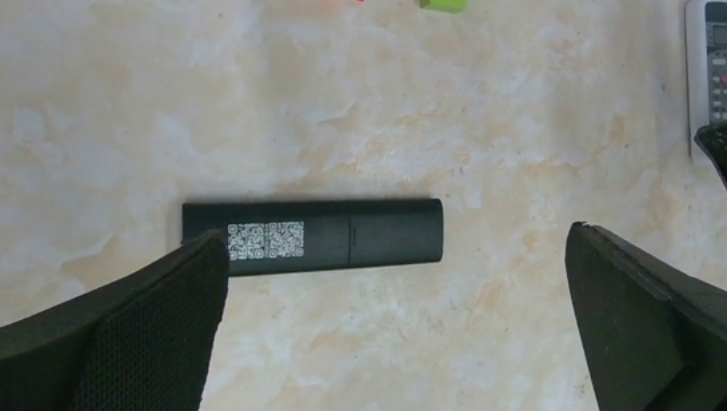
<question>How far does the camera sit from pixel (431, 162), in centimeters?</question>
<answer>Roughly 36.3 cm</answer>
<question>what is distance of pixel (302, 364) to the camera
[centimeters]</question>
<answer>Roughly 34.5 cm</answer>
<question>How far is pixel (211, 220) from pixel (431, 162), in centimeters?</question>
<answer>Roughly 13.9 cm</answer>
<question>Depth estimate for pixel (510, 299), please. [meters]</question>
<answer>Roughly 0.394 m</answer>
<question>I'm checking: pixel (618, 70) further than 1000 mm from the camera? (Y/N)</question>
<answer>N</answer>
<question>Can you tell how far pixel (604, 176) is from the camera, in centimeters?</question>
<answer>Roughly 41.5 cm</answer>
